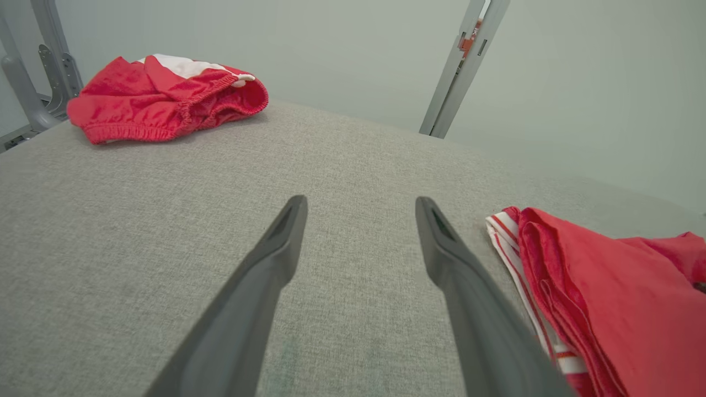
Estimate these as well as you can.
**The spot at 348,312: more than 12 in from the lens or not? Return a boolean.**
false

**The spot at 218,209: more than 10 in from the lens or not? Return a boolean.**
false

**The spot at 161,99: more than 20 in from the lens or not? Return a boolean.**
false

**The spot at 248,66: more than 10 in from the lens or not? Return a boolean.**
true

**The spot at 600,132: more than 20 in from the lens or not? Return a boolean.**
true

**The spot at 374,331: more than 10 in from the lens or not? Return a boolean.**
false

